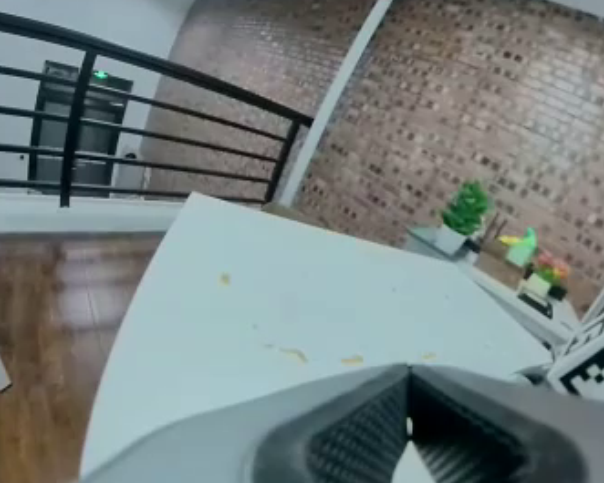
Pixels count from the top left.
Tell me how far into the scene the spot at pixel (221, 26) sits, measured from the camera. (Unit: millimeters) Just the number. 3499
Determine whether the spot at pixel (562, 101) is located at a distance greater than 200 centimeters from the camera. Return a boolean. false
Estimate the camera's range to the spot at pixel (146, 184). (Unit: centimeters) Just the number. 518.4
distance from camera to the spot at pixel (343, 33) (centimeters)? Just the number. 194.1
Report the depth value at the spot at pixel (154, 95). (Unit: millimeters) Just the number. 5347
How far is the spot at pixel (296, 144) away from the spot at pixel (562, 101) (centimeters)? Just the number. 198.6
